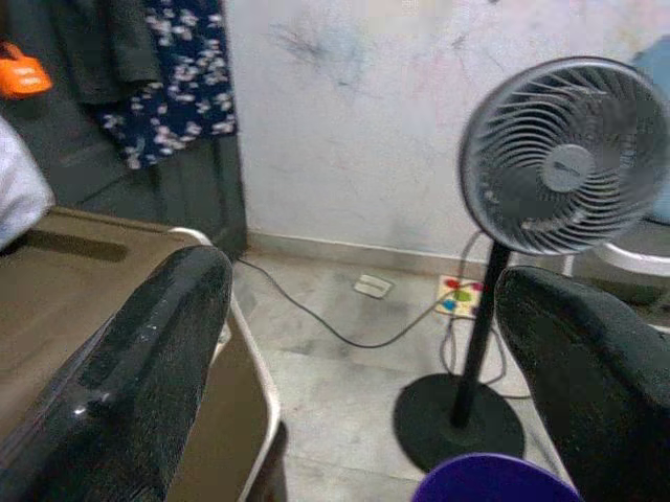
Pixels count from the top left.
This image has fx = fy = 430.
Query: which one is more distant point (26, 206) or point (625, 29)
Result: point (625, 29)
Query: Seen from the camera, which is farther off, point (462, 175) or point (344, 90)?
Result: point (344, 90)
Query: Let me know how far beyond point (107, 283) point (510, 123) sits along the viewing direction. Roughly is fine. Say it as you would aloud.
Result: twenty-seven centimetres
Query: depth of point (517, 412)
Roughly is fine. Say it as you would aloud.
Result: ninety-eight centimetres
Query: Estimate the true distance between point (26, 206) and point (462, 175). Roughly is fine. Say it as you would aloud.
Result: forty-eight centimetres
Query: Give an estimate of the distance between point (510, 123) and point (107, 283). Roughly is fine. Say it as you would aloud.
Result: forty-nine centimetres
